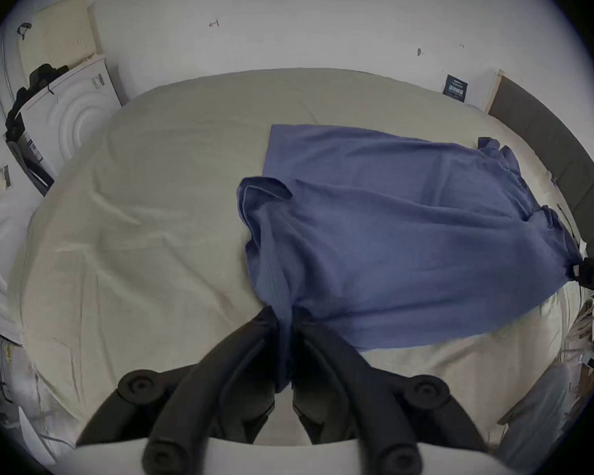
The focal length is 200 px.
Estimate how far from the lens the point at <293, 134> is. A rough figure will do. About 28 cm from the camera.
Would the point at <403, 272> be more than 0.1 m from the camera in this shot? yes
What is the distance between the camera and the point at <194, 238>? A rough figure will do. Roughly 19 cm from the viewpoint.
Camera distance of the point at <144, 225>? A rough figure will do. It's 19 cm away.
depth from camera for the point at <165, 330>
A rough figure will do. 14 cm, roughly.
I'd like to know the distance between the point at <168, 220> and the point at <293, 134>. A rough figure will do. approx 22 cm
